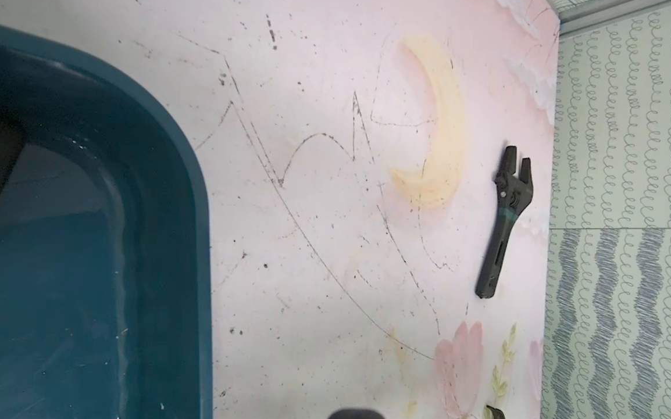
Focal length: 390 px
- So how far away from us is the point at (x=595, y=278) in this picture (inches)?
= 24.3
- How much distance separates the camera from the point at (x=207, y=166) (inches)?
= 9.1
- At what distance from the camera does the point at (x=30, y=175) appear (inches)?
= 6.9
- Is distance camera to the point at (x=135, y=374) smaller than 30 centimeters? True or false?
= True.
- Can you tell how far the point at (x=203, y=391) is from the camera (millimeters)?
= 155
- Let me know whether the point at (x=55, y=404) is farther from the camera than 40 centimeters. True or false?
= False.
